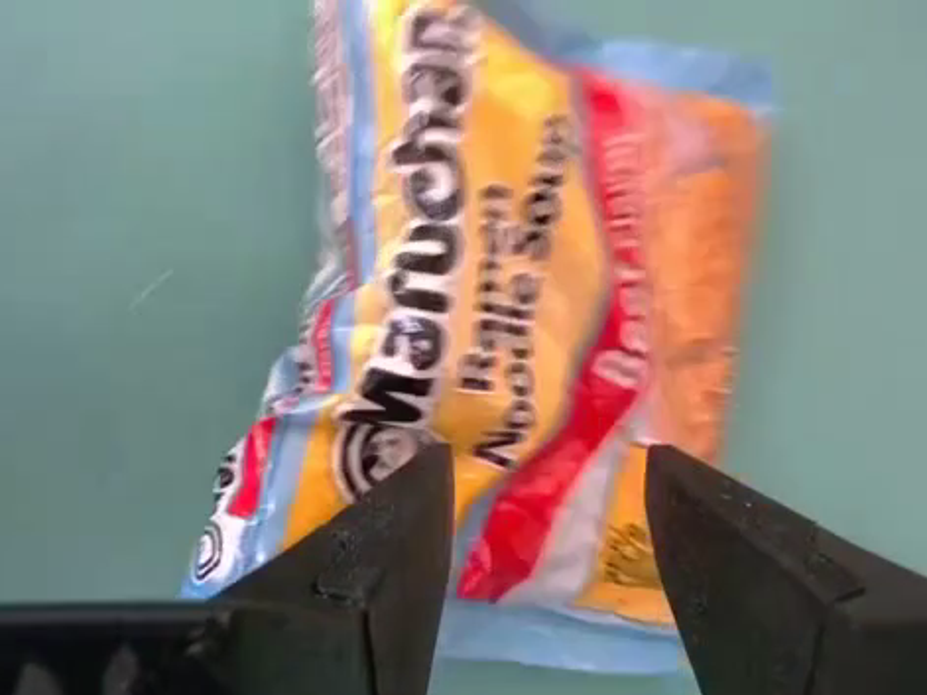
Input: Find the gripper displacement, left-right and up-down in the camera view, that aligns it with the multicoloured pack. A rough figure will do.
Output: You'd go 13 mm to the left and 41 mm up.
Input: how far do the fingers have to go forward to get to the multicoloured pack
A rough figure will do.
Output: 16 mm forward.
